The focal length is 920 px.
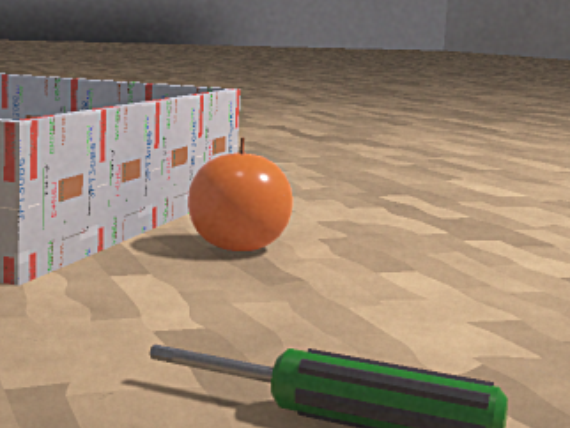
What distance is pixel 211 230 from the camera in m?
0.540

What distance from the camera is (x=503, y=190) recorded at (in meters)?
0.831

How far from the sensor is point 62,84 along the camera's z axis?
2.529 feet

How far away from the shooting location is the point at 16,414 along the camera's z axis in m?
0.317

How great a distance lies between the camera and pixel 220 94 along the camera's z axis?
690mm

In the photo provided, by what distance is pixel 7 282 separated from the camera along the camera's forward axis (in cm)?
46.4
